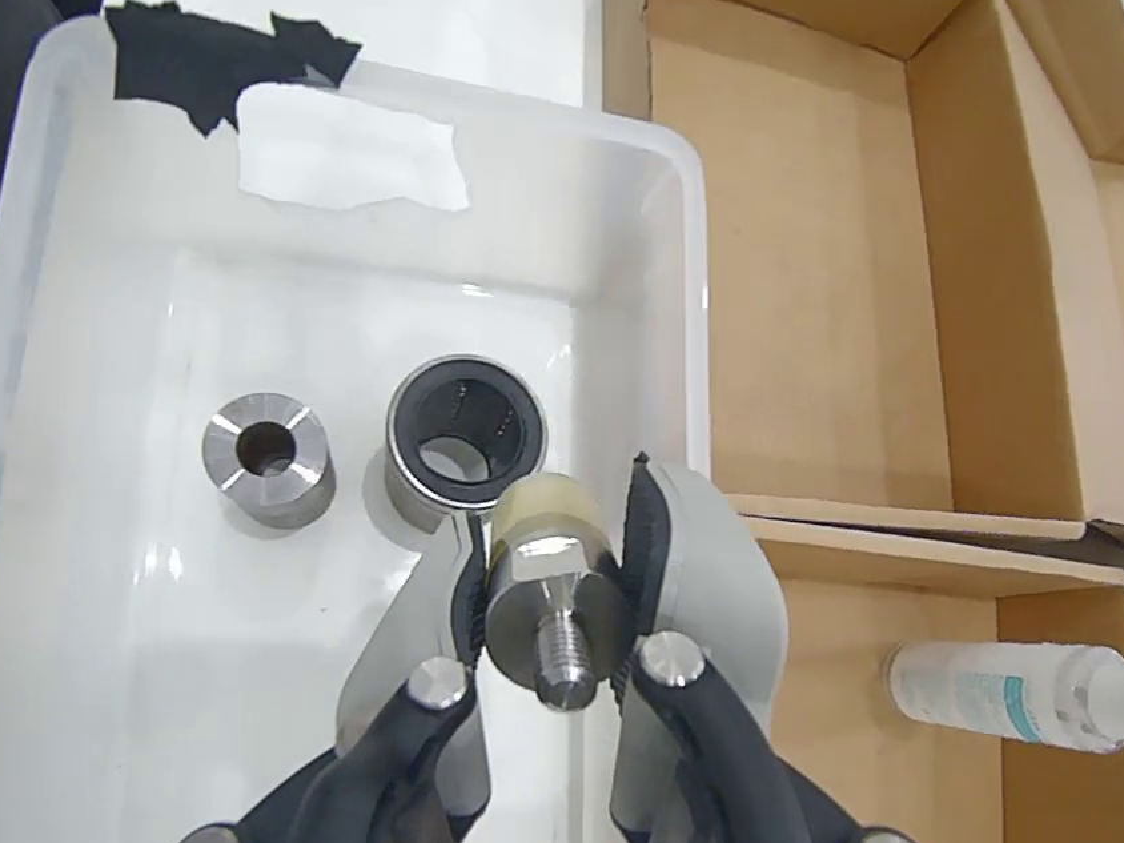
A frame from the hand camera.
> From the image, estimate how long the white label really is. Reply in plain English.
I'd put the white label at 72 mm.
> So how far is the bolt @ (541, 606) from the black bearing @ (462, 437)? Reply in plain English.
144 mm
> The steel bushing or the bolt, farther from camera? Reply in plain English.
The steel bushing is deeper.
